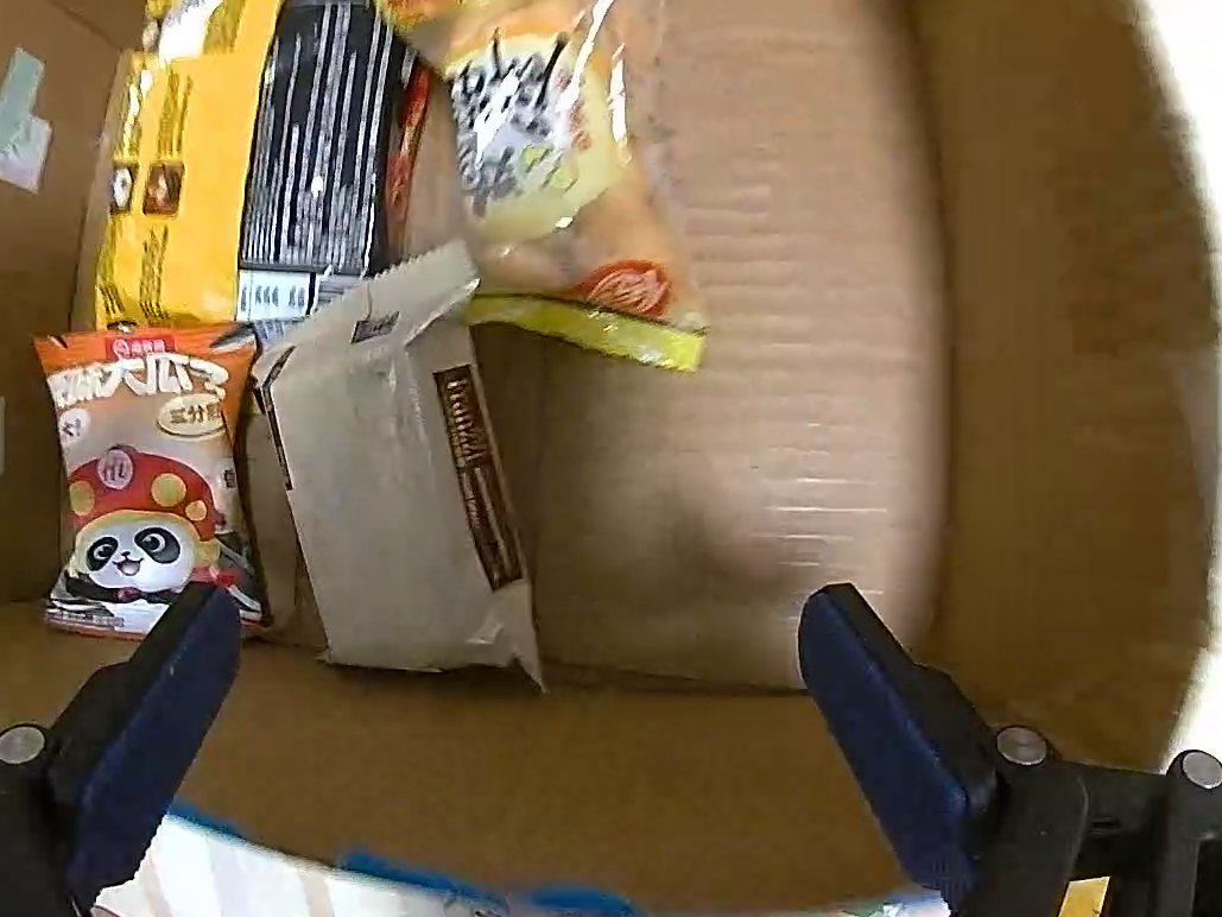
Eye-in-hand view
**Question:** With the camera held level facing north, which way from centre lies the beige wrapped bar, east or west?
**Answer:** West.

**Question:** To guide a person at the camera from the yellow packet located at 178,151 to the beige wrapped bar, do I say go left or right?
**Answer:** Right.

